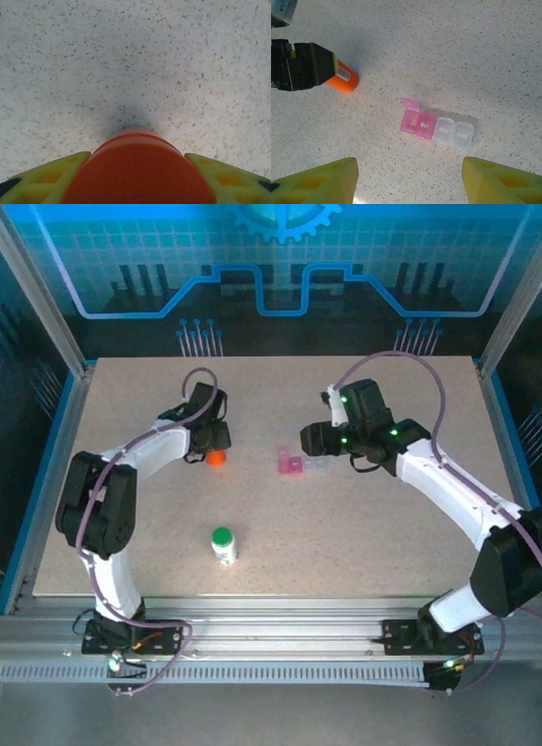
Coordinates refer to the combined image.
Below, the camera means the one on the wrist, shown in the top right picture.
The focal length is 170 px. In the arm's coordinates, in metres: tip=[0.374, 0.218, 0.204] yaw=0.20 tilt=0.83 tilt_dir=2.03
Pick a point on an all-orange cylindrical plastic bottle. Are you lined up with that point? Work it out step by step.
All-orange cylindrical plastic bottle: pixel (346, 79)
Going straight down, the gripper lands at: (441, 162)
Gap right in the image ≈ -0.166 m
Gap up in the image ≈ 0.153 m
Image right, in the arm's axes = (cos(yaw), sin(yaw)) = (cos(0.20), sin(0.20)) = (0.980, 0.199)
Image up, in the arm's axes = (-sin(yaw), cos(yaw)) = (-0.199, 0.980)
Move = gap right × image right + gap up × image up = -0.166 × (0.980, 0.199) + 0.153 × (-0.199, 0.980) = (-0.193, 0.117) m
Target = tip + move = (0.374, 0.218) + (-0.193, 0.117) = (0.181, 0.335) m
Length of the move = √((-0.193)² + 0.117²) = 0.226 m
Lined up (within 0.02 m)? 0.226 ≥ 0.02, so no
